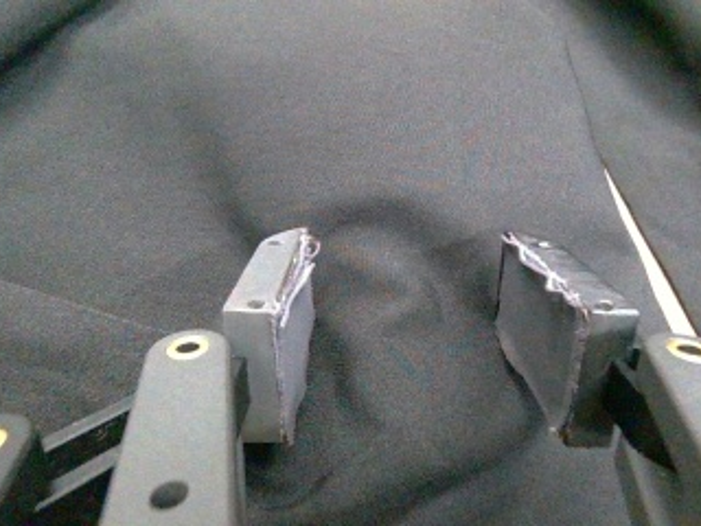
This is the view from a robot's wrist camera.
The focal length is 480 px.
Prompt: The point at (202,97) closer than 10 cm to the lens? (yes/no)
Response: no

